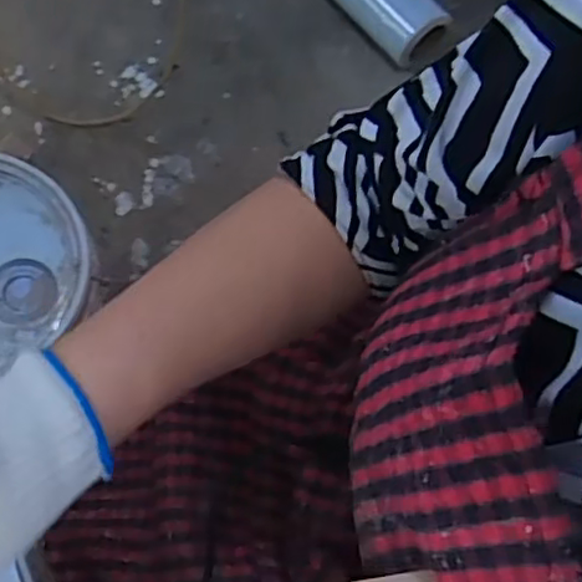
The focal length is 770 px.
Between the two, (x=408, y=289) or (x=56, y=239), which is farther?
(x=56, y=239)

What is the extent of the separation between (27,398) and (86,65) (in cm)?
108.0

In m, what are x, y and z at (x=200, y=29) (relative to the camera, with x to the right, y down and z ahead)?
(-0.162, -0.462, 1.343)

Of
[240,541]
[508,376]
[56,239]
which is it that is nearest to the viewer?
[508,376]

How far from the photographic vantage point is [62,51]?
4.155 feet

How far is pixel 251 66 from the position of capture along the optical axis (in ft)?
4.29

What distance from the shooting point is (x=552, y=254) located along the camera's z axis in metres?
0.26

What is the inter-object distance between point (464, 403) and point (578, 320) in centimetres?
4.4

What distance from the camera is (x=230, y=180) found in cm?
121.7

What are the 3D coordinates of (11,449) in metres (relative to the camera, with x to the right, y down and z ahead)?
(-0.109, 0.062, 0.288)

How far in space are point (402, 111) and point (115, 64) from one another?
1038 mm

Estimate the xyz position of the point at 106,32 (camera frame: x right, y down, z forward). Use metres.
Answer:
(-0.323, -0.448, 1.301)

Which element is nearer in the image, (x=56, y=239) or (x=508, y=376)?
(x=508, y=376)

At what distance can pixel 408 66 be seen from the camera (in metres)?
1.28

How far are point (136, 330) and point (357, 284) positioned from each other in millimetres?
117

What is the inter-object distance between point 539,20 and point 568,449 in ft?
0.50

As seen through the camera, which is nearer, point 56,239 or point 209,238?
point 209,238

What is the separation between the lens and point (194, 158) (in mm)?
1229

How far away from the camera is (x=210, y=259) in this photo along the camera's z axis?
0.34m

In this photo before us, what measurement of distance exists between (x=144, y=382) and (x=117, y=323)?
1.10 inches

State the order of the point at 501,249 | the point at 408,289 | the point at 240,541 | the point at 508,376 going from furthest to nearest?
the point at 240,541 → the point at 408,289 → the point at 501,249 → the point at 508,376

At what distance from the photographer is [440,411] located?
273 millimetres

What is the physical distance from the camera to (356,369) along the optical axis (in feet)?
1.51
